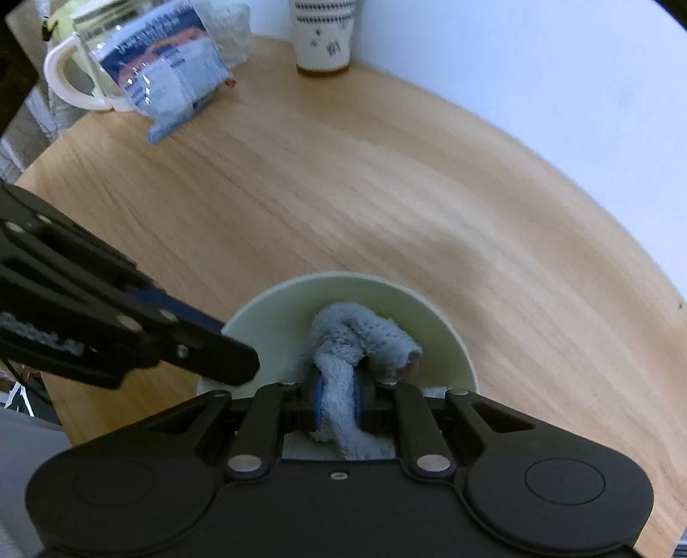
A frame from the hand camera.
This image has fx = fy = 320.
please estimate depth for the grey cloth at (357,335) Roughly 12.1 centimeters.
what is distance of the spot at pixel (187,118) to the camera Roughly 26.4 centimeters.
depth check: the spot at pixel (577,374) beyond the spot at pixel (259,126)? Nope.
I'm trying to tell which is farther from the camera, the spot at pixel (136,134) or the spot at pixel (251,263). The spot at pixel (136,134).
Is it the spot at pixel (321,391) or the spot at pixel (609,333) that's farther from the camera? The spot at pixel (609,333).
